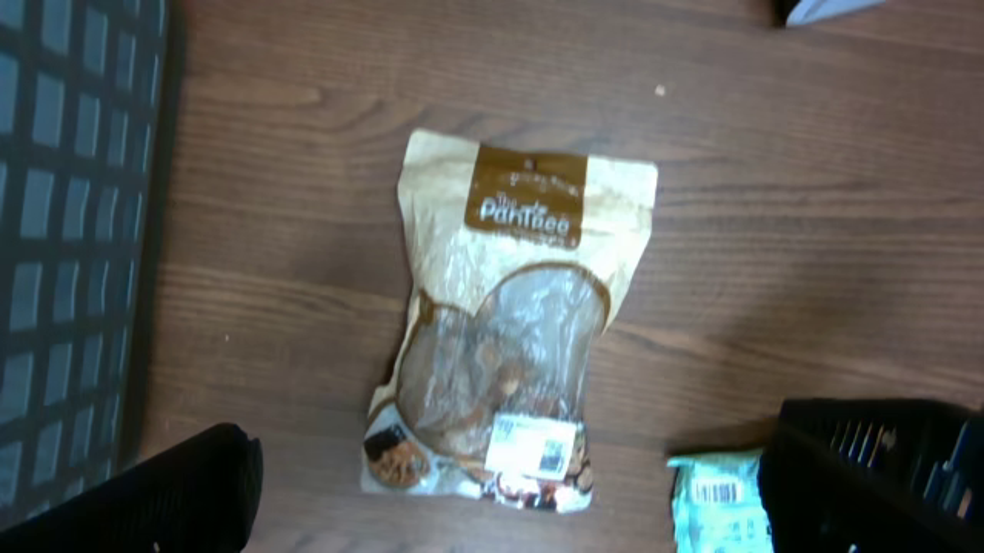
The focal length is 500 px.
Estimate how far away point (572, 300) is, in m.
0.300
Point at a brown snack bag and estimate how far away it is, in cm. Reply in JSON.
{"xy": [528, 223], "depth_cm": 29.6}
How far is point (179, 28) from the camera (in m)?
0.310
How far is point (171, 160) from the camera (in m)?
0.312
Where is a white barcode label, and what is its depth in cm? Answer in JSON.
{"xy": [712, 490], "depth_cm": 31.4}
